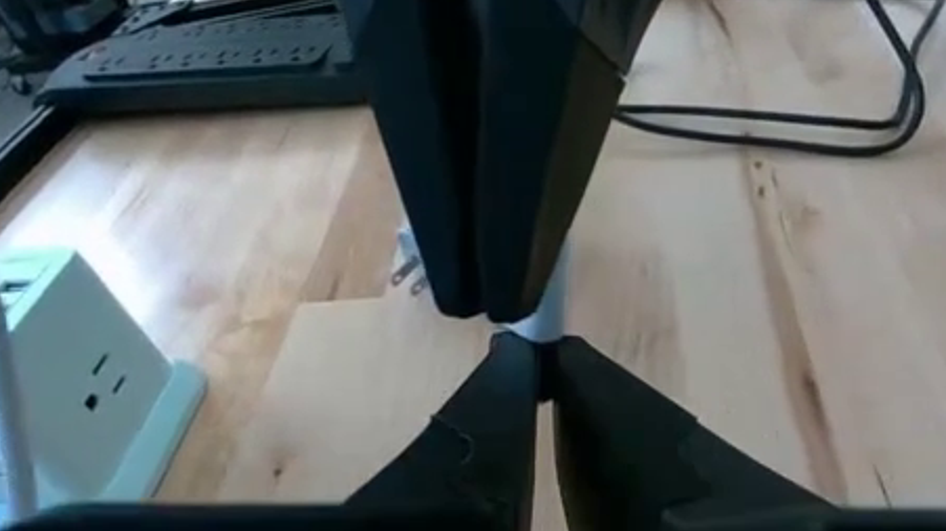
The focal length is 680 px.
(1) For the small white adapter, what's the left/right correction for the gripper? (in inches) Digits only. Positive means right.
Solution: -6.1
(2) As seen by the hand camera, should the hand move up or down to line up on the small white adapter?
Solution: down
(3) i need the depth for the small white adapter
(in inches) Digits only.
Solution: 10.4
